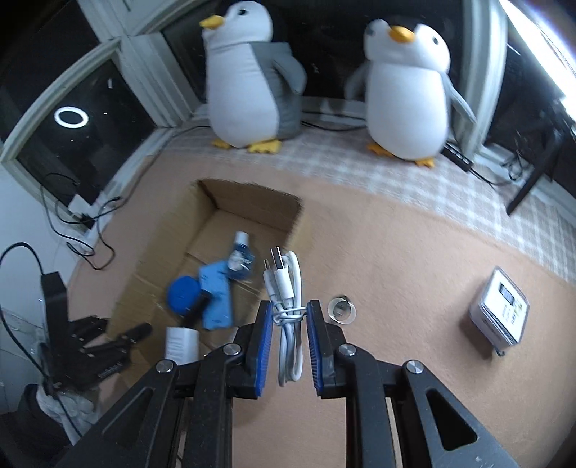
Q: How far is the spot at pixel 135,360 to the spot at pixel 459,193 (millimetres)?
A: 494 millimetres
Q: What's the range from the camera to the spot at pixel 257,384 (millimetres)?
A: 63 millimetres
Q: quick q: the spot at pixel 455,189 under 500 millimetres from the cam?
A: yes
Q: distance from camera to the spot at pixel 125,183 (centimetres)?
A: 46.4 centimetres
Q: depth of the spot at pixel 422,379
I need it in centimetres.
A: 5.5 centimetres
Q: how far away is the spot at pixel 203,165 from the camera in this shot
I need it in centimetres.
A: 38.3 centimetres
